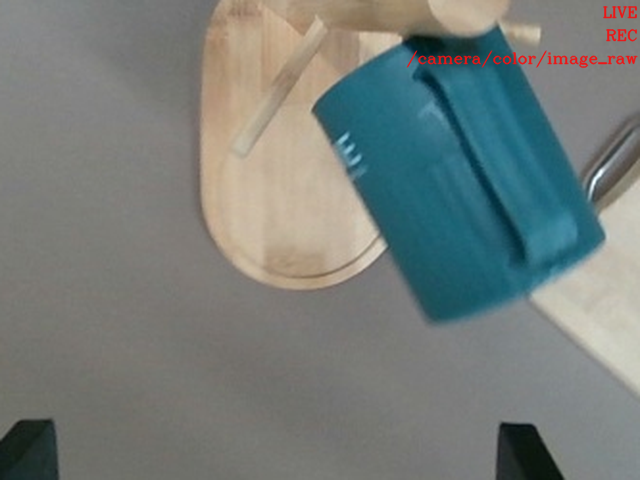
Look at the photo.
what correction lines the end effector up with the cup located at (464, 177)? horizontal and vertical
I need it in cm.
right by 5.6 cm / up by 5.7 cm
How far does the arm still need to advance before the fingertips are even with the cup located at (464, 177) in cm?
8.6 cm
